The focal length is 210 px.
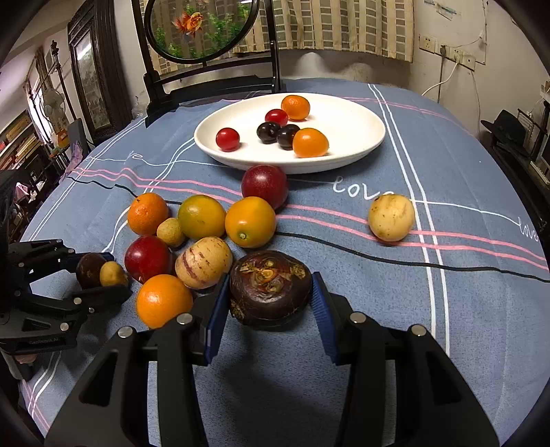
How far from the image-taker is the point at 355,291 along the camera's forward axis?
5.08 inches

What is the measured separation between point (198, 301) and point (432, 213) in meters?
0.20

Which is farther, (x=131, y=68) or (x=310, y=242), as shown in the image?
(x=131, y=68)

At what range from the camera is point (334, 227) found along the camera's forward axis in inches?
6.53

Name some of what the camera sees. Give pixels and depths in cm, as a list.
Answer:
- blue striped cloth [429, 309]: 10.6 cm
- dark purple mangosteen [270, 287]: 10.3 cm
- striped pale melon [203, 262]: 12.5 cm
- white plate [361, 113]: 26.5 cm
- lone yellow fruit [391, 217]: 13.4 cm

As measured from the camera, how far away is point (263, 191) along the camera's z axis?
0.17 metres

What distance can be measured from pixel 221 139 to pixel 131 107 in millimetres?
1585

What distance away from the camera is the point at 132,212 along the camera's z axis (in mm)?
170

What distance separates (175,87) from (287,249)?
1433mm

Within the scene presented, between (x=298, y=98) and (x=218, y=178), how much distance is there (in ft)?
0.59

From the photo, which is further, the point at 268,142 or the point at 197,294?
the point at 268,142

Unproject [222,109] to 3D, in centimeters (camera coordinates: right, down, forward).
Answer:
(-8.2, -19.1, 30.8)

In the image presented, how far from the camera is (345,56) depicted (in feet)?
2.36

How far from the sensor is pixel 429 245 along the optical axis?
0.14 metres

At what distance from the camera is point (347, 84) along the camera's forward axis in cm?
43.1

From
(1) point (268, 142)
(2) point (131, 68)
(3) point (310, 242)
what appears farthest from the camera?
(2) point (131, 68)

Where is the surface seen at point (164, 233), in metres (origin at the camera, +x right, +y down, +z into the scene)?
(-0.089, 0.007, 0.159)

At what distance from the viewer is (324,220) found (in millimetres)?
171
